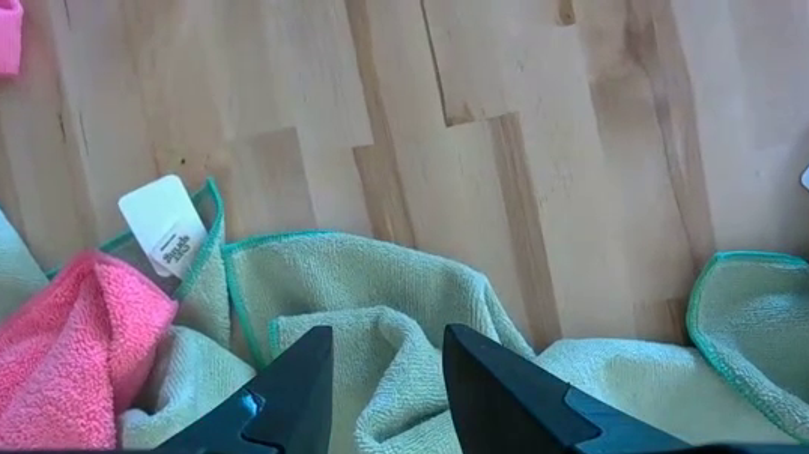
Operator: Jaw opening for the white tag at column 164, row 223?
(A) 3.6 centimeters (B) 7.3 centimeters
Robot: (A) 3.6 centimeters
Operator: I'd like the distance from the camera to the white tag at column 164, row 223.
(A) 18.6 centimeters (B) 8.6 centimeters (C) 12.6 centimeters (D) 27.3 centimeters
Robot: (D) 27.3 centimeters
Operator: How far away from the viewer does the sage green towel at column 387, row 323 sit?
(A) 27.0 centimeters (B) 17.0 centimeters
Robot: (A) 27.0 centimeters
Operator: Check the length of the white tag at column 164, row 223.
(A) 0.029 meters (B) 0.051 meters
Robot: (B) 0.051 meters
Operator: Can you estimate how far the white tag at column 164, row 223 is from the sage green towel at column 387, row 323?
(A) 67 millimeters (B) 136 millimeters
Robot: (B) 136 millimeters
